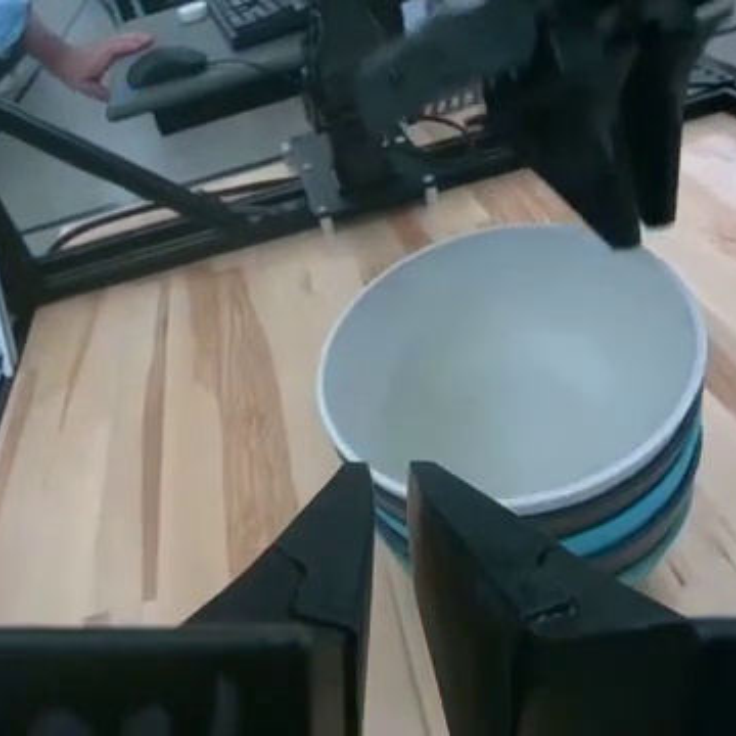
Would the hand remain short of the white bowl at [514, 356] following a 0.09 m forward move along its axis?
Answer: yep
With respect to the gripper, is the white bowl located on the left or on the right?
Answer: Hmm, right.
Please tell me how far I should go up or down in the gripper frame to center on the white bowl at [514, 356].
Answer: Shift 0.047 m down.
